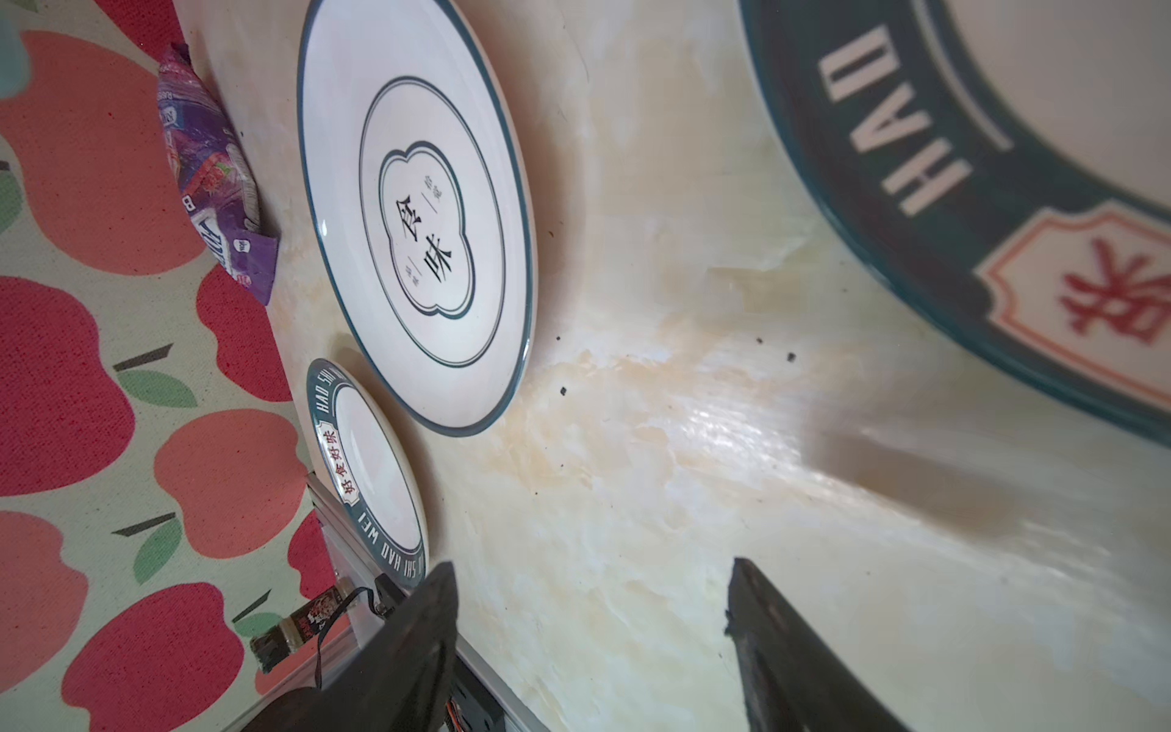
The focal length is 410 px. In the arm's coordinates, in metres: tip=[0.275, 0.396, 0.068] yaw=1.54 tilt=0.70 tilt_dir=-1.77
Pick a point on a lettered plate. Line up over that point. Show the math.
Lettered plate: pixel (973, 123)
Where the gripper would land: (693, 475)
Error right in the image ≈ 0.046 m
Error up in the image ≈ 0.090 m
Image right, in the arm's axes = (cos(yaw), sin(yaw)) = (cos(1.54), sin(1.54)) = (0.031, 1.000)
Image up, in the arm's axes = (-sin(yaw), cos(yaw)) = (-1.000, 0.031)
Move = error right · image right + error up · image up = 0.046 · (0.031, 1.000) + 0.090 · (-1.000, 0.031) = (-0.089, 0.049) m
New position = tip + move = (0.275, 0.396) + (-0.089, 0.049) = (0.186, 0.445) m
Length of the move = √((-0.089)² + 0.049²) = 0.102 m
Lined up before the move (within 0.02 m)? 0.102 ≥ 0.02, so no
